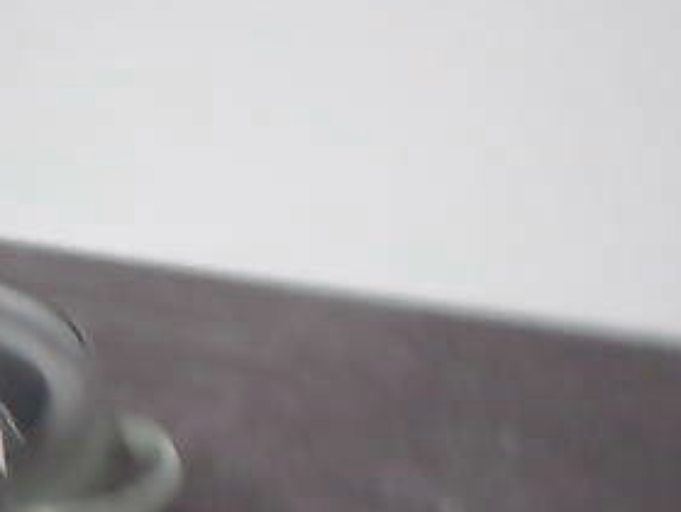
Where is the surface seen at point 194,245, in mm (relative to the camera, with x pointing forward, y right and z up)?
(881, -117, 10)

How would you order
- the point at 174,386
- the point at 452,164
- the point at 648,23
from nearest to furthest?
the point at 174,386 → the point at 648,23 → the point at 452,164

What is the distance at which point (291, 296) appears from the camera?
841mm

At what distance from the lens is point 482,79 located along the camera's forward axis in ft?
2.557

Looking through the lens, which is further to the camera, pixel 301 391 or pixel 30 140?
pixel 30 140

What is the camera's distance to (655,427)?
2.207 ft

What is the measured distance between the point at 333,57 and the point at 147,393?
28.1 cm

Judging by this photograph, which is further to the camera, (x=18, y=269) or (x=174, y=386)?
(x=18, y=269)

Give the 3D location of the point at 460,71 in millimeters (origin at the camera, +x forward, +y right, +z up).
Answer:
(782, 79, 123)

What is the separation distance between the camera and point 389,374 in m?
0.719

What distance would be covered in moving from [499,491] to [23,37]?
52.1 centimetres

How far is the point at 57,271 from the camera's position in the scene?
0.866m

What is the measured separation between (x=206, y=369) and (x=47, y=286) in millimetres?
189

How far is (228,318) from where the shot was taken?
0.792 m

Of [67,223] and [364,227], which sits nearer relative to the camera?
[364,227]

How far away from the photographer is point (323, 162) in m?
0.830

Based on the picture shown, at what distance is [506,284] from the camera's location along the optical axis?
2.694 ft

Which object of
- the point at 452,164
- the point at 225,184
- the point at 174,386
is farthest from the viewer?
the point at 225,184

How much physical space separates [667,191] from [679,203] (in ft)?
0.037

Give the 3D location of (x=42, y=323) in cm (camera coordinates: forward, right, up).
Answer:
(42.6, -11.8, -2.6)

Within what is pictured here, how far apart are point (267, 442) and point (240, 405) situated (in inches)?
1.84

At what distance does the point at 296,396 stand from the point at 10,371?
0.280 meters

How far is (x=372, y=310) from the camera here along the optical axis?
0.823 metres
